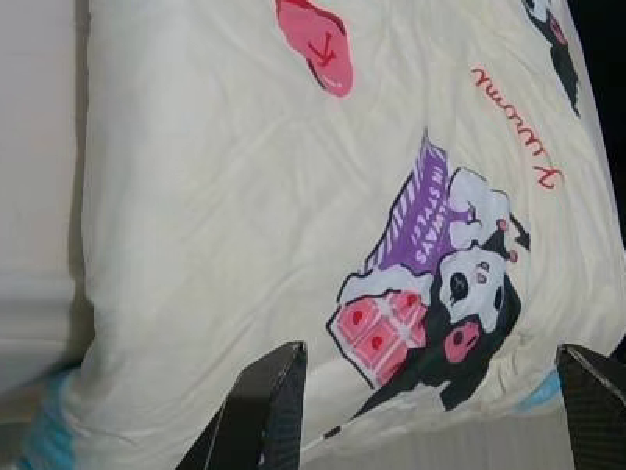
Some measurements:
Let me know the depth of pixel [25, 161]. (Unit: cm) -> About 29.7 cm.
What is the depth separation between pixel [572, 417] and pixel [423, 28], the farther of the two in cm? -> About 43.6 cm.
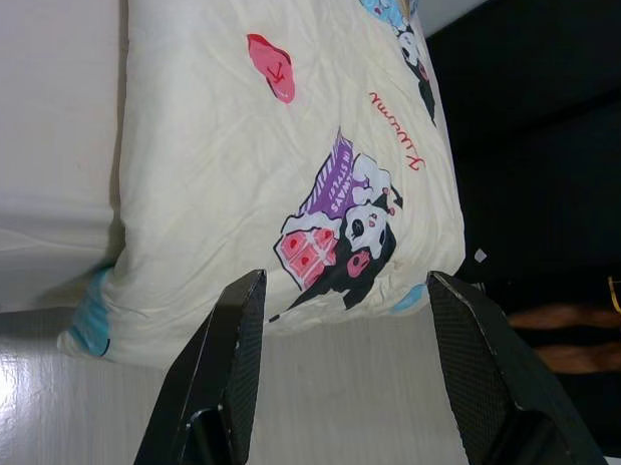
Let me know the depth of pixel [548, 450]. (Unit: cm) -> About 6.7 cm.
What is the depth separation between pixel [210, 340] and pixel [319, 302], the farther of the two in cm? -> About 38.6 cm.
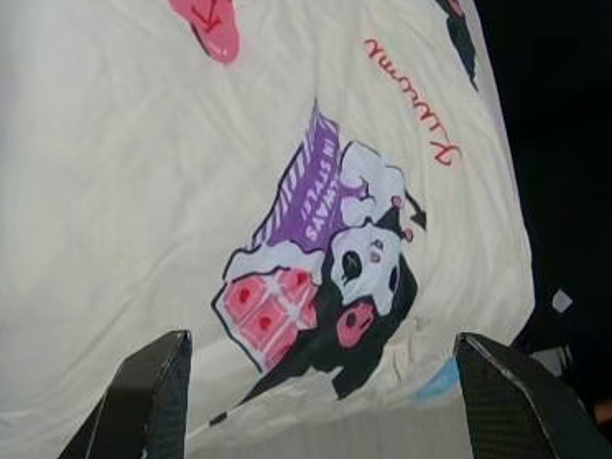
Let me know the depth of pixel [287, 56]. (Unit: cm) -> About 46.0 cm.
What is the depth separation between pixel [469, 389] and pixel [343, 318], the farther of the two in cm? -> About 34.1 cm.
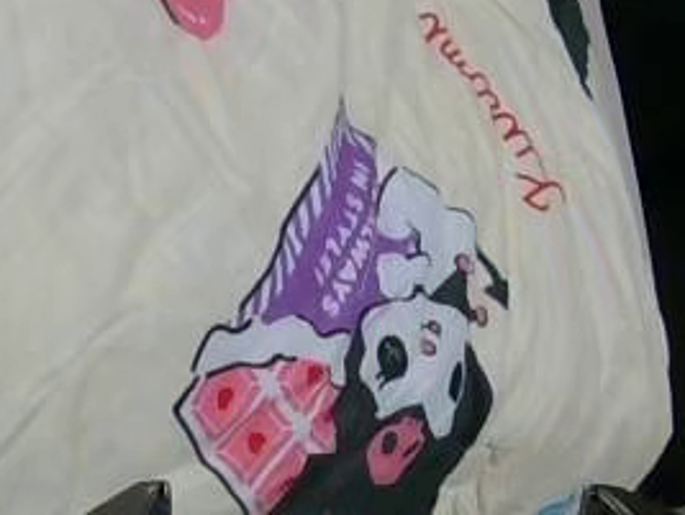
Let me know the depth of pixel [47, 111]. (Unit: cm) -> About 33.6 cm.
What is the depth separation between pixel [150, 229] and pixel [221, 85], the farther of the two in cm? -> About 5.6 cm.
